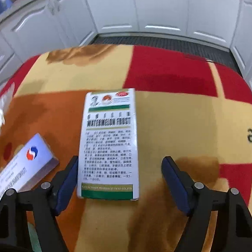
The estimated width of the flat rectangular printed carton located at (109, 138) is 5.0 cm.
